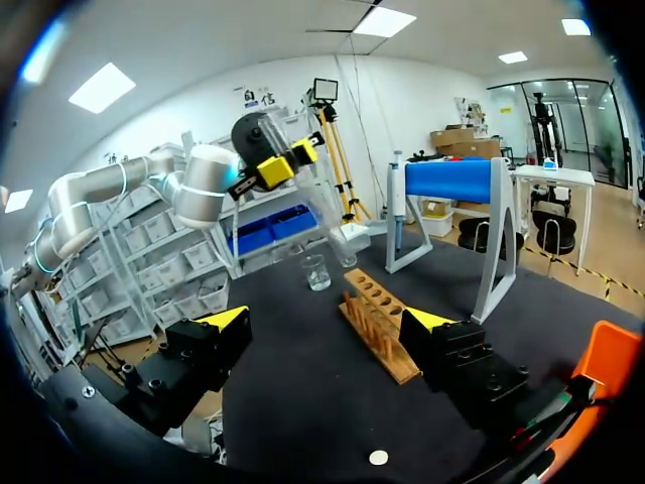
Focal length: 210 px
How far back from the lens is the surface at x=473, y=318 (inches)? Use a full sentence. The distance between the lens and the surface at x=473, y=318 is 11.6 in.
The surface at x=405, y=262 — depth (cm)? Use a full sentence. The distance from the camera to the surface at x=405, y=262 is 55.3 cm.
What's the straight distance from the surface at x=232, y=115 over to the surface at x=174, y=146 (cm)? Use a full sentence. The real-world distance between the surface at x=232, y=115 and the surface at x=174, y=146 is approximately 78.6 cm.
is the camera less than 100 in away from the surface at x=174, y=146 yes
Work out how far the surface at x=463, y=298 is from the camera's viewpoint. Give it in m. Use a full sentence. In camera coordinates, the surface at x=463, y=298 has a depth of 0.360 m.
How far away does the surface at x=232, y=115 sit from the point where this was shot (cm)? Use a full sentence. Seen from the camera, the surface at x=232, y=115 lies at a depth of 199.7 cm.
